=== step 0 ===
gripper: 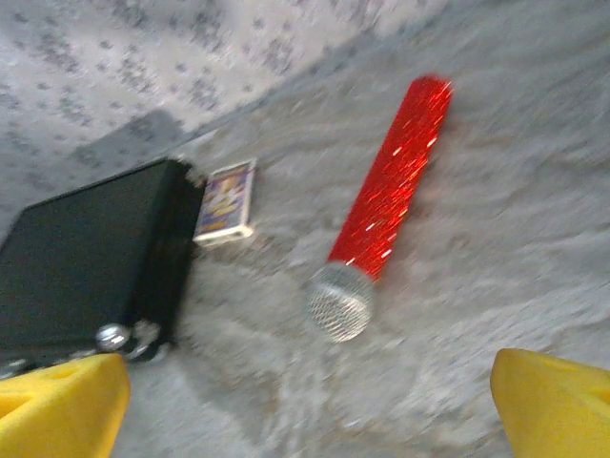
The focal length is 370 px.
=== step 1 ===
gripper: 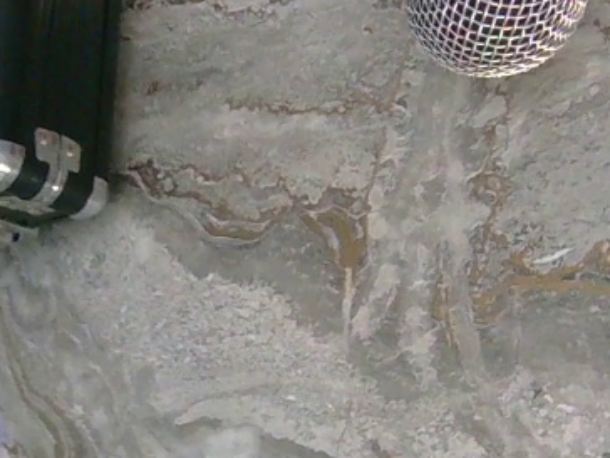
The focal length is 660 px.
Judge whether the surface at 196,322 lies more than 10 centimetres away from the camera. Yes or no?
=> yes
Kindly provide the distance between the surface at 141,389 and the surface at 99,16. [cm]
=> Just about 16.4 centimetres.
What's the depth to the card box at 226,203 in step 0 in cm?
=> 38.6 centimetres from the camera.
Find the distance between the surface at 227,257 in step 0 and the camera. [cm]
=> I'd estimate 37.0 centimetres.
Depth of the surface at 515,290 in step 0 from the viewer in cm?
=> Around 23.5 centimetres.
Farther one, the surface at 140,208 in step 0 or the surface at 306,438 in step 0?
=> The surface at 140,208 in step 0 is the more distant one.
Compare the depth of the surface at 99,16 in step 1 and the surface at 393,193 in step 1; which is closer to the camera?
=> Pretty sure it's the surface at 393,193 in step 1.
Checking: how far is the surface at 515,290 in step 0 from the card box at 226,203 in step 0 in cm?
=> About 27.2 centimetres, straight-line.
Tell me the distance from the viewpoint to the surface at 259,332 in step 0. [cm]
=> Its depth is about 30.8 centimetres.
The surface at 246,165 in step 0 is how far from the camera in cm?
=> Depth: 40.1 centimetres.
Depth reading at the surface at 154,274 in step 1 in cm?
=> Estimated at 26.7 centimetres.
